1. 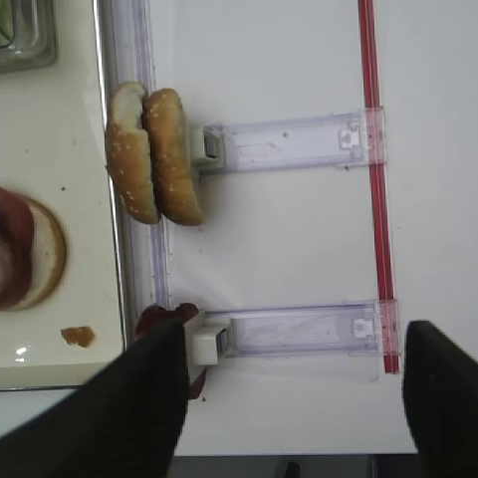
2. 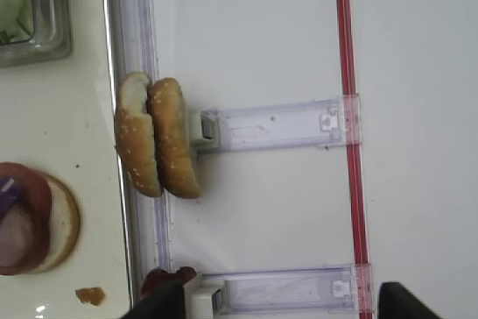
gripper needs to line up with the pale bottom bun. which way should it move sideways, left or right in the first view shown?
Left.
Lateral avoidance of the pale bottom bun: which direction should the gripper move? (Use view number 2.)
Right.
